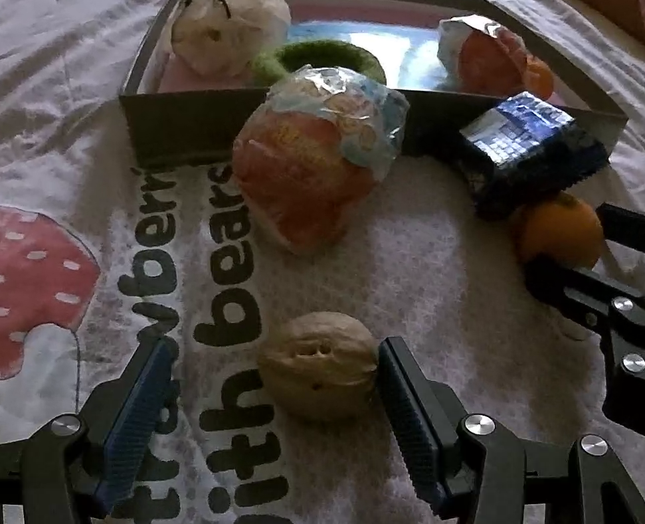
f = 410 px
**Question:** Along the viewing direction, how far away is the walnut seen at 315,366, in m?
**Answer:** 0.108 m

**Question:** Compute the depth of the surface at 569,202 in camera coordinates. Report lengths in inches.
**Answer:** 5.9 in

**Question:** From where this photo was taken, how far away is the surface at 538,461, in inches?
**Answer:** 2.8 in

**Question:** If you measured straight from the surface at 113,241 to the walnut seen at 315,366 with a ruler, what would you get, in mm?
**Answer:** 94 mm

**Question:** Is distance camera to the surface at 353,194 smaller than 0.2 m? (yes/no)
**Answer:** Yes

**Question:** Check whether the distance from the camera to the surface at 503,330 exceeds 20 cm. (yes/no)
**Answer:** No

